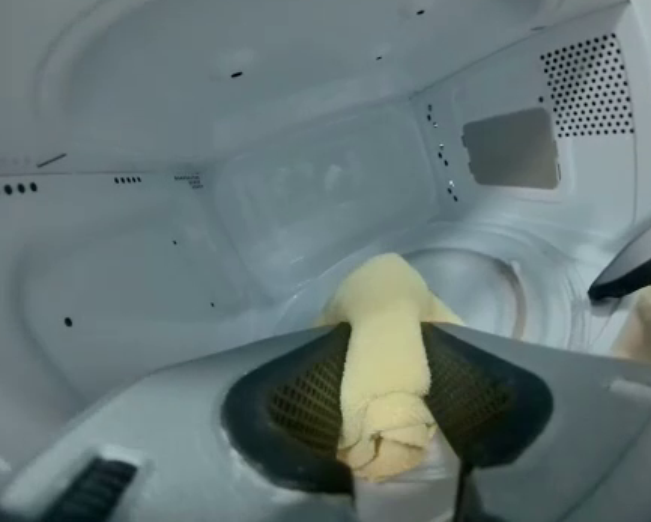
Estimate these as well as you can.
Q1. How do the plate near (493, 280) and the spot at pixel (552, 294) compare, which is closer to the camera?
A1. spot at pixel (552, 294)

Q2. How do the spot at pixel (468, 69) and the spot at pixel (256, 280) compare, which is closer to the camera?
A2. spot at pixel (468, 69)

Q3. How far away from the viewer does the spot at pixel (266, 163) sit? [centimetres] Round it. Digits only.
A3. 25

Q4. How far is the plate near (493, 280) located from the spot at pixel (284, 211)? [centimetres] Round it. Digits only.
A4. 23

Q5. Estimate the real-world distance between the spot at pixel (552, 294) and the spot at pixel (266, 163). [centimetres] Round it. Digits only.
A5. 30

Q6. How much distance separates the camera from the spot at pixel (421, 245)? [centimetres] Round it. Digits only.
A6. 25

